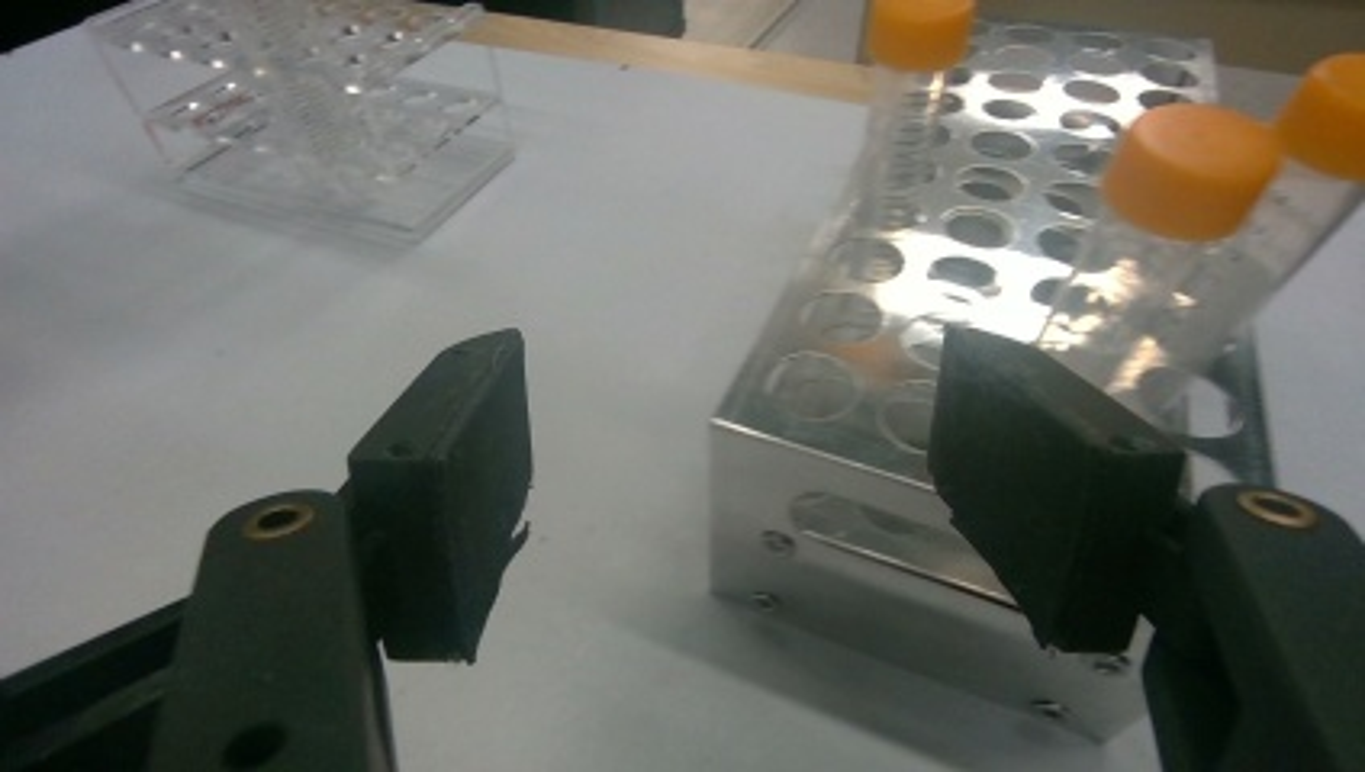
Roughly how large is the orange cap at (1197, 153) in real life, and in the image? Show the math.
Real size ≈ 2.1 cm
Edge pixels: (1164, 236), (1216, 108)
Size in pixels = √((1216 - 1164)² + (236 - 108)²) = 138 px
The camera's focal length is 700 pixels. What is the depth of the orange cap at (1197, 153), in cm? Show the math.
Depth = focal length × real size / size in pixels = 700 × 2.1 / 138 = 10.7 cm
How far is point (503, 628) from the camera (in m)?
0.187
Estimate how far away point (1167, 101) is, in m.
0.227
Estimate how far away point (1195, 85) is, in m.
0.234
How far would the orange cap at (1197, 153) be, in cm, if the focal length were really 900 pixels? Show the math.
Depth = focal length × real size / size in pixels = 900 × 2.1 / 138 = 13.7 cm
